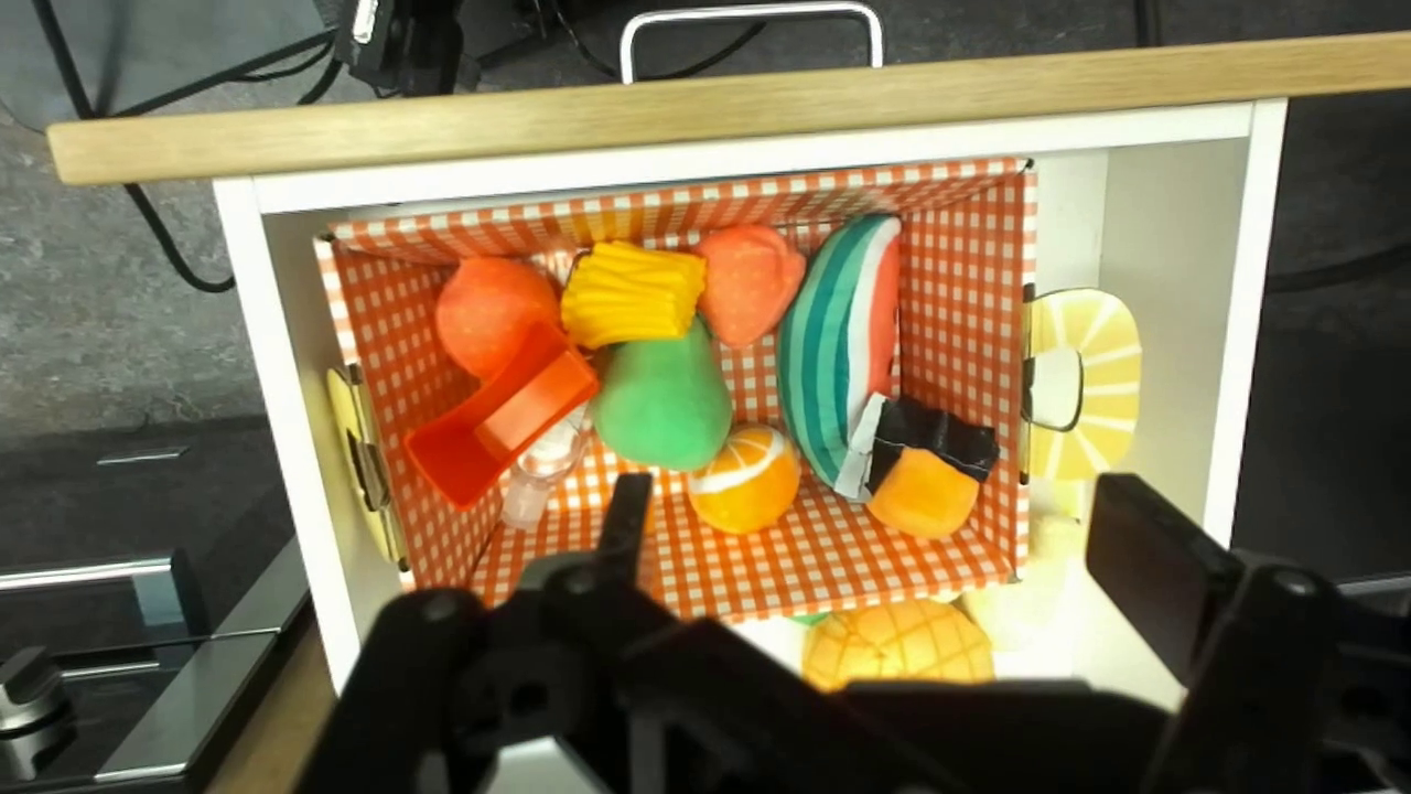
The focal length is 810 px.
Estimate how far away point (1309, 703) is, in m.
0.086
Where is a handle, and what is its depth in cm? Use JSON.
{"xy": [1080, 318], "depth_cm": 31.3}
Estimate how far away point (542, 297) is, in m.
0.348
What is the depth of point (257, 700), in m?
0.498
